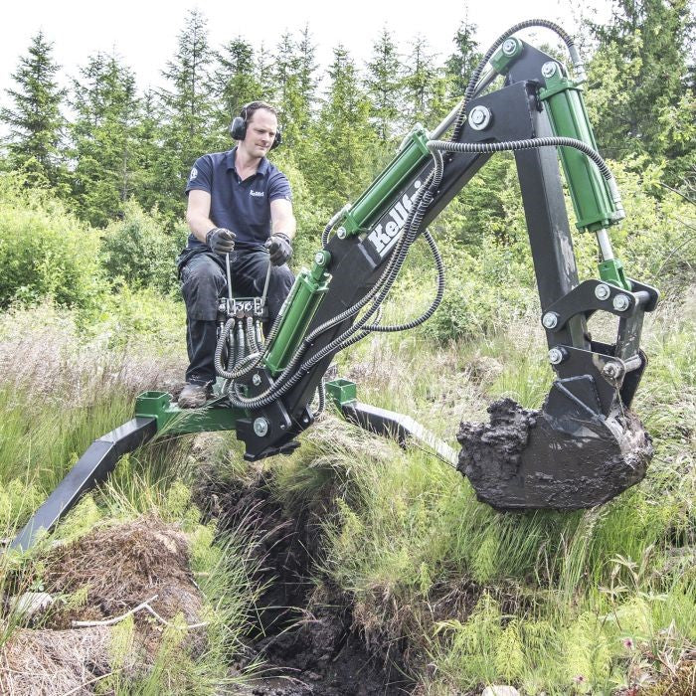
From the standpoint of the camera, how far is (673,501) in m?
2.48

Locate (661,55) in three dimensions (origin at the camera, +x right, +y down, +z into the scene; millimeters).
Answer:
(7842, -7320, 17672)

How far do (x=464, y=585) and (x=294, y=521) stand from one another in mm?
1144

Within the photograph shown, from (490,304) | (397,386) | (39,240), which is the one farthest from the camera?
(39,240)

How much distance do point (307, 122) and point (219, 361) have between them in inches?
900

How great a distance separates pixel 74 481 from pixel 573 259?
221 cm

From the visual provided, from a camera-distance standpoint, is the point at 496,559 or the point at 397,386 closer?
the point at 496,559

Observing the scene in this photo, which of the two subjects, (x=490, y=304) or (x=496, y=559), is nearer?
(x=496, y=559)

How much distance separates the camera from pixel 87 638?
2166 millimetres

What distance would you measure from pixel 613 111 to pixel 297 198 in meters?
8.39

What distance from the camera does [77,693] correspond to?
6.53 ft

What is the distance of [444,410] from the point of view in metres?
3.62

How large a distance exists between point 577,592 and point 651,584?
23 cm

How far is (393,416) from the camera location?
351 centimetres

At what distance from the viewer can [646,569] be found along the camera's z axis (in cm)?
234

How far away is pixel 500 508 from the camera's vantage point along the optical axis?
7.83 feet

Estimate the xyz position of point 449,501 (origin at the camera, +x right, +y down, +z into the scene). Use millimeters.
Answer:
(393, 592, 2723)

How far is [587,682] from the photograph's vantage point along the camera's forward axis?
5.90 ft

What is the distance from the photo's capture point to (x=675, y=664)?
1.65 metres

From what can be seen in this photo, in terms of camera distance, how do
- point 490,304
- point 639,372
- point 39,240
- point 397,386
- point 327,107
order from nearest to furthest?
1. point 639,372
2. point 397,386
3. point 490,304
4. point 39,240
5. point 327,107

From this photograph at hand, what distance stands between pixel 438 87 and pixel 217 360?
13.9 m

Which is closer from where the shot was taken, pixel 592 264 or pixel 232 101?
pixel 592 264

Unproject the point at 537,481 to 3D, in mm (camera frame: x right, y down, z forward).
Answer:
(598, 422, 2230)
